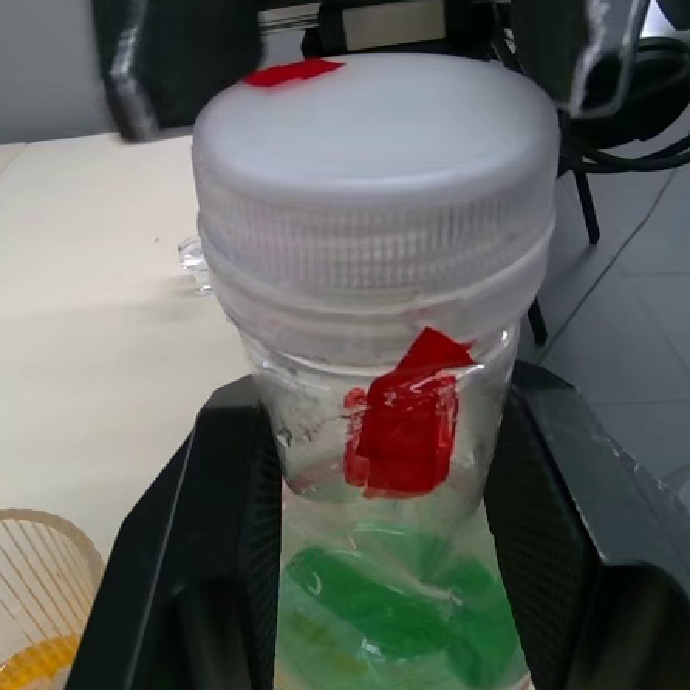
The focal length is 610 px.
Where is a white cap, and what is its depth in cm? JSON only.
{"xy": [376, 192], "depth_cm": 5.3}
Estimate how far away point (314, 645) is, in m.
0.10
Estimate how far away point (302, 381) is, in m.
0.07
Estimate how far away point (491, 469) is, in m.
0.08
